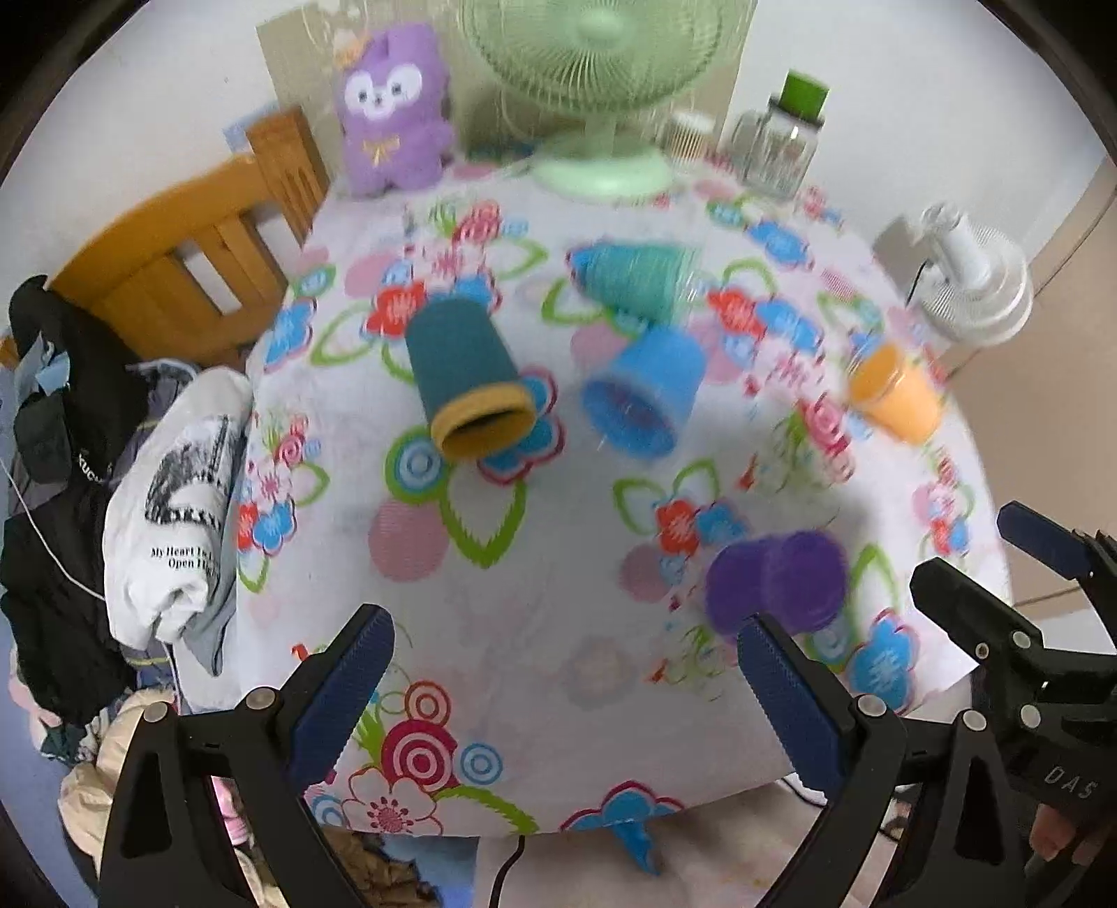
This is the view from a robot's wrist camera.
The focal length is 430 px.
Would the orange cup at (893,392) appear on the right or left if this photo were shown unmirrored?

Right

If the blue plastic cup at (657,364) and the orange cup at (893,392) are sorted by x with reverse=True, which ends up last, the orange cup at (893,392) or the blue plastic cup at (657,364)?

The blue plastic cup

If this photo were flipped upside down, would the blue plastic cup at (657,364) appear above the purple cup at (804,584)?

No

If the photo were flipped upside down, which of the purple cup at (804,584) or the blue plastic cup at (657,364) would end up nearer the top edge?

The purple cup

